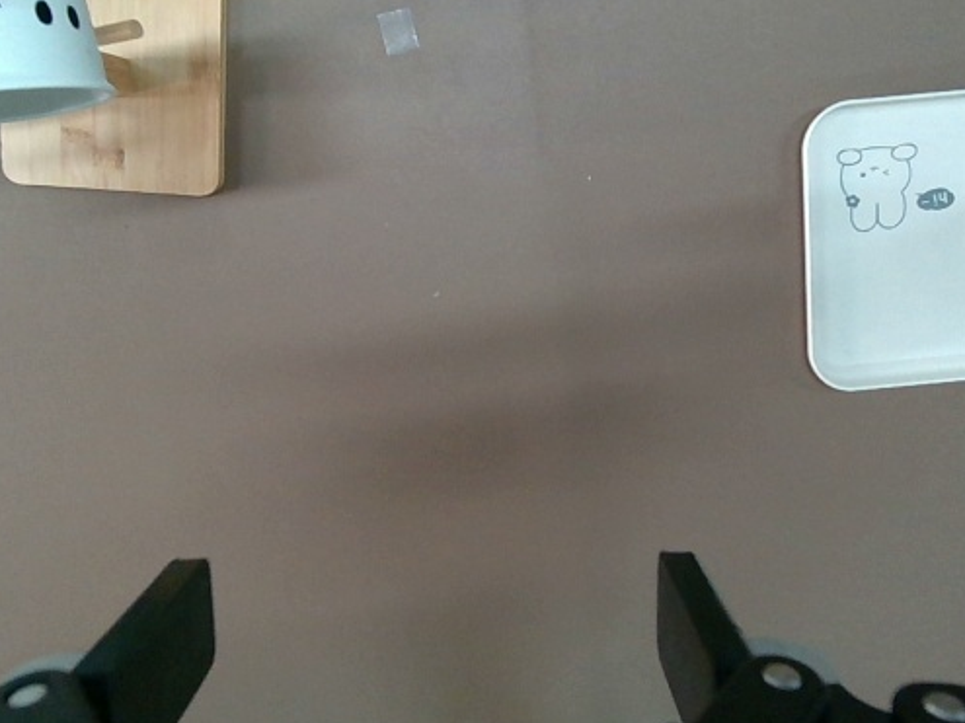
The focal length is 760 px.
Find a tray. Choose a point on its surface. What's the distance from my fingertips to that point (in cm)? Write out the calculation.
Where the fingertips would meet: at (440, 572), depth ≈ 16.4 cm
Tray: at (946, 267), depth ≈ 57.0 cm
Ahead = object depth − fingertip depth = 57.0 − 16.4 = 40.6 cm
Right of the fingertips ≈ 35.9 cm
Down from the fingertips ≈ -7.7 cm
Straight-line distance = √(ahead² + right² + down²) = √(40.6² + 35.9² + (-7.7)²) = 54.7 cm
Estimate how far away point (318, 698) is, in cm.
62.8
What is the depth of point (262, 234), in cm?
56.7
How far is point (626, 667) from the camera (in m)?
0.622
